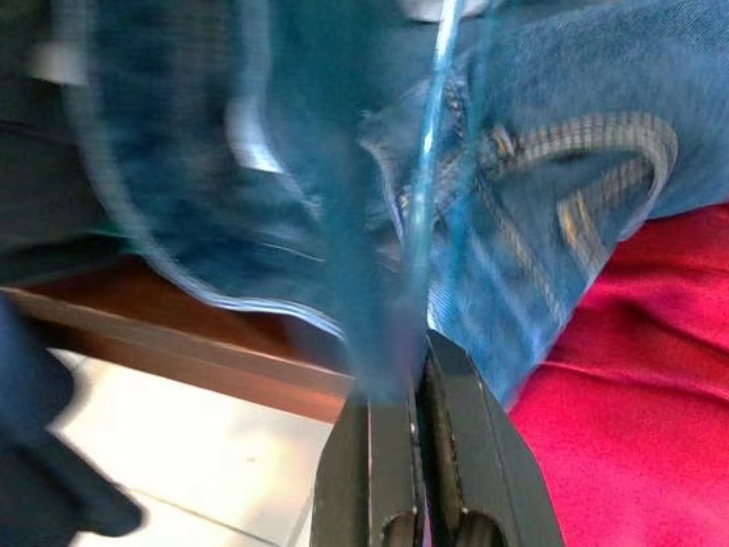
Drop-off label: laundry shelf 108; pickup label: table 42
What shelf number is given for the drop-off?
Laundry shelf 108
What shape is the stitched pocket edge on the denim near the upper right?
Curved, like an arc
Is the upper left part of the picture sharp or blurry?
Blurry
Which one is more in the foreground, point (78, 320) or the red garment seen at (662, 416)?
Going with the red garment seen at (662, 416).
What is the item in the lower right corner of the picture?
It is a piece of red fabric, possibly a garment.
